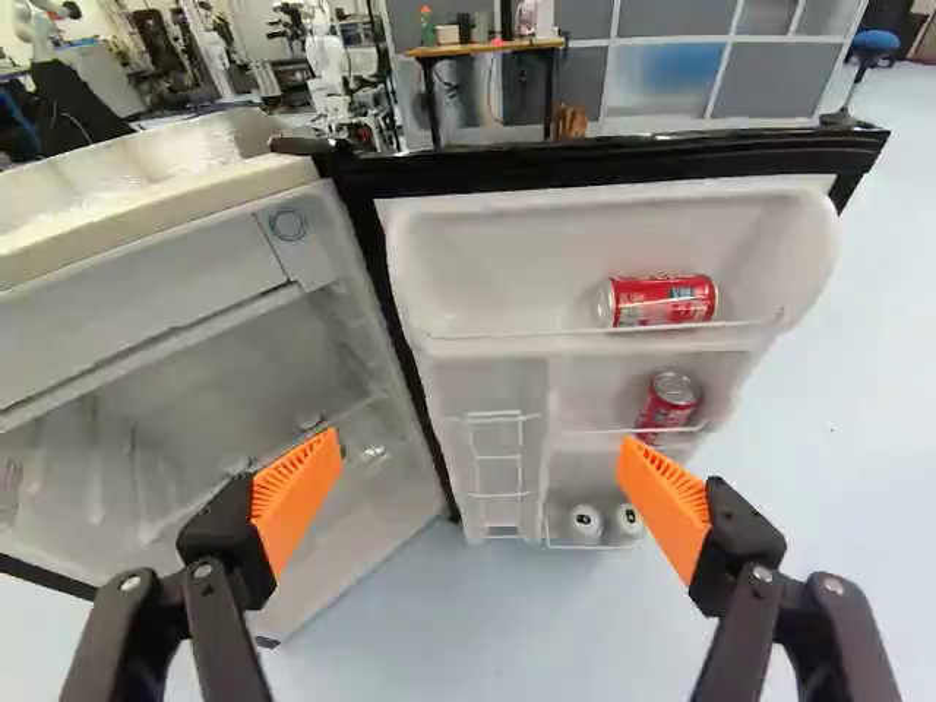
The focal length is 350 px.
Input: What would you say the width of the can at x=664, y=299 is?
Options: 8.4 cm | 4.7 cm
Output: 4.7 cm
Input: Using depth, how far is the fridge at x=220, y=299 from the can at x=664, y=299?
Options: 47.6 cm | 96.0 cm
Output: 47.6 cm
Input: Estimate the distance from the camera to the can at x=664, y=299.
Options: 34.0 cm | 66.4 cm
Output: 34.0 cm
